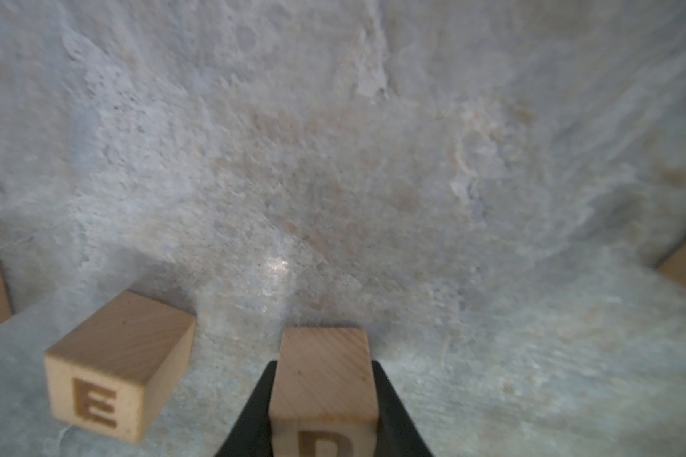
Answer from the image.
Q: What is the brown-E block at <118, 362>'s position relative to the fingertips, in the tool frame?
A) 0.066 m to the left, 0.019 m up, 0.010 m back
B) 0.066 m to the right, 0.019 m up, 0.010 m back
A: A)
